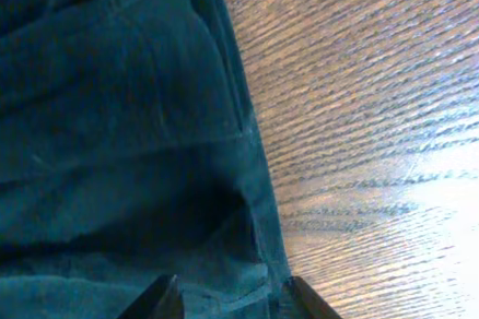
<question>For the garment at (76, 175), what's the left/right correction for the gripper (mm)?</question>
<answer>Left by 63 millimeters</answer>
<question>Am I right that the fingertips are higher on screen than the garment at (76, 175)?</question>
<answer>No</answer>
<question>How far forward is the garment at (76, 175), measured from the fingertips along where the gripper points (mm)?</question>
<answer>57 millimeters</answer>
